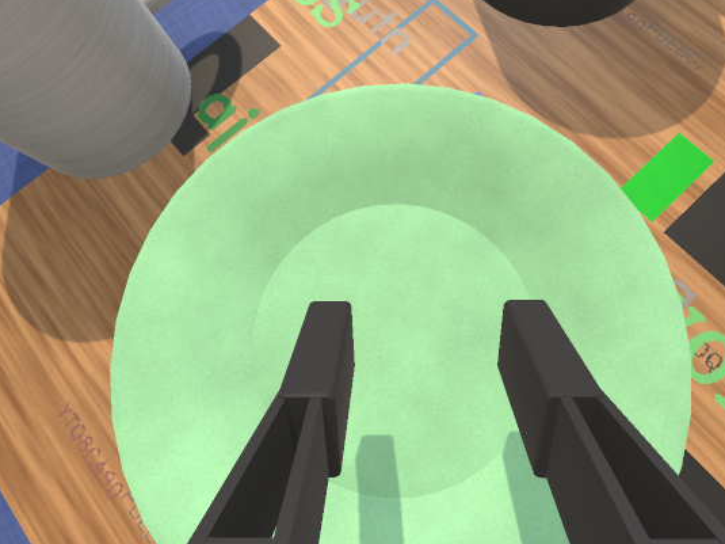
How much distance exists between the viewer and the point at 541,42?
175mm

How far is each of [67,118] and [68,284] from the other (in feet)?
0.213

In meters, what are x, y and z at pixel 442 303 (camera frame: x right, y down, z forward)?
(0.029, 0.011, 0.156)

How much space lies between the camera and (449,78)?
17.7 cm

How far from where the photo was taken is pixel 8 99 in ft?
0.437

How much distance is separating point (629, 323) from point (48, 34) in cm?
19.1

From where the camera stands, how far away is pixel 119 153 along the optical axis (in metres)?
0.173

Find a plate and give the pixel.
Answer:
(427,315)

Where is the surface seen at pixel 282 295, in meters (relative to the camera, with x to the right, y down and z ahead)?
(-0.029, 0.008, 0.163)

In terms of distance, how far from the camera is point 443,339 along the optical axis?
0.502 feet

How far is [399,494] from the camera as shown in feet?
0.477

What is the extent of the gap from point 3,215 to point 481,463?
20.9 cm

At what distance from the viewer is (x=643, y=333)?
13.2 cm

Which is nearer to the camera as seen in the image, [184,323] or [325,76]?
[184,323]

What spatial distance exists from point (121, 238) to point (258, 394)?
0.084 m

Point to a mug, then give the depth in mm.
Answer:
(67,48), 130 mm

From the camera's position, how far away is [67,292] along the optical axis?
6.97 inches
